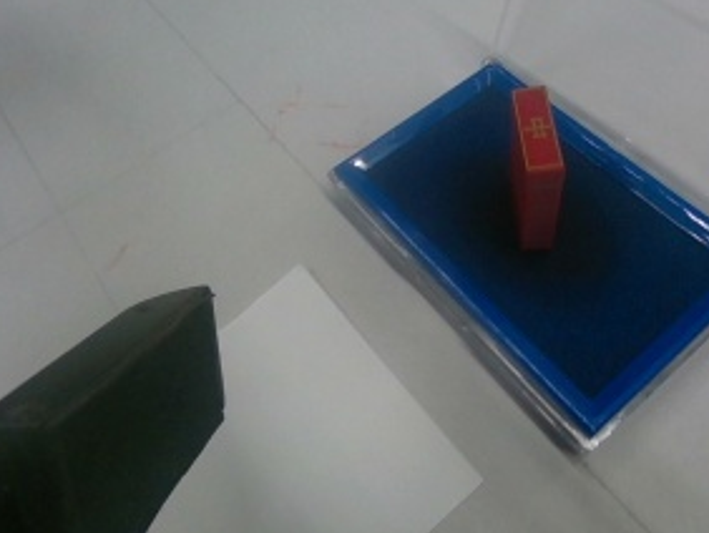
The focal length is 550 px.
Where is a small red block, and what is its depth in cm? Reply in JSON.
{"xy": [539, 167], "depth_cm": 15.0}
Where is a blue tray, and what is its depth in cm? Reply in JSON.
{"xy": [589, 310], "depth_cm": 17.4}
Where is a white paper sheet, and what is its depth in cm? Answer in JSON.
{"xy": [328, 478], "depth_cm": 17.2}
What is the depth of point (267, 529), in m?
0.167
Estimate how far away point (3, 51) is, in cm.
29.0
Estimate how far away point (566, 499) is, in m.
0.163
